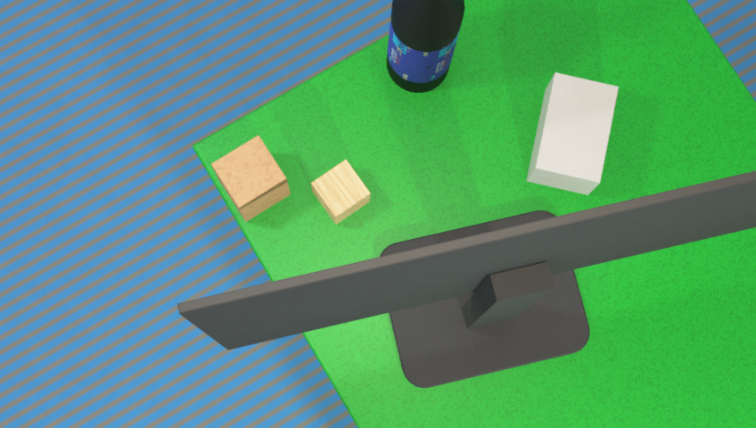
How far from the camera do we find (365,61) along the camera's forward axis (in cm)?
140.0

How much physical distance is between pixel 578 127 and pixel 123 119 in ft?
3.147

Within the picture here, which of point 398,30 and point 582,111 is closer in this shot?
point 398,30

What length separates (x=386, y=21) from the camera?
2.054 meters

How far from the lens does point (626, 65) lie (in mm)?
1408

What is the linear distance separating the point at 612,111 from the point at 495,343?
0.970 ft

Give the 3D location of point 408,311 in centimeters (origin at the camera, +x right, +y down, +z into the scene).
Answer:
(3.5, 11.2, 133.5)

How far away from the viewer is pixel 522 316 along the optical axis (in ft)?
4.387

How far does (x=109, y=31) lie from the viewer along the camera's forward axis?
203.8cm

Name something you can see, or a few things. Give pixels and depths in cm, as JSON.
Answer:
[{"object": "block", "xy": [341, 192], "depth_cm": 132.0}, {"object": "monitor", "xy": [484, 272], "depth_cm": 105.4}]

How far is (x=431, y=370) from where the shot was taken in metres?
1.323

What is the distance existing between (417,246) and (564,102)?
0.234m

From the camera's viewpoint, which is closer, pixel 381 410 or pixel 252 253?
pixel 381 410

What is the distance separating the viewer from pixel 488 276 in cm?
108.2

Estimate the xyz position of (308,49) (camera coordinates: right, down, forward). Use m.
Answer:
(-0.121, -0.287, 2.041)

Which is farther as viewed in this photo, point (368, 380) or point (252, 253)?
point (252, 253)

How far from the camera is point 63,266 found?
6.424 feet

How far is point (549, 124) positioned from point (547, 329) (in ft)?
0.767
